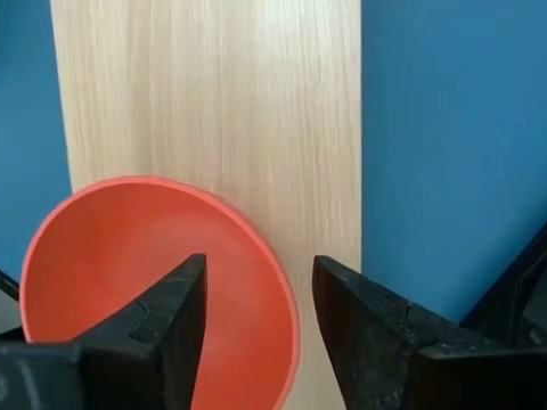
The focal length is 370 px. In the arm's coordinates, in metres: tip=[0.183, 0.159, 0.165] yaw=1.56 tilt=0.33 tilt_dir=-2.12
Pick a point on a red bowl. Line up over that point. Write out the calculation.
Red bowl: at (127, 228)
Going straight down, the gripper lands at: (299, 202)
Gap right in the picture: about -0.099 m
Gap up in the picture: about -0.017 m
Picture right, in the arm's axes = (cos(yaw), sin(yaw)) = (cos(1.56), sin(1.56)) = (0.011, 1.000)
Picture up, in the arm's axes = (-sin(yaw), cos(yaw)) = (-1.000, 0.011)
Move = gap right * picture right + gap up * picture up = -0.099 * (0.011, 1.000) + (-0.017) * (-1.000, 0.011) = (0.016, -0.099) m
Goal = tip + move = (0.183, 0.159) + (0.016, -0.099) = (0.199, 0.060) m
Distance to move = sqrt(0.016^2 + (-0.099)^2) = 0.100 m
Lined up before moving (within 0.02 m)? 0.100 >= 0.02, so no
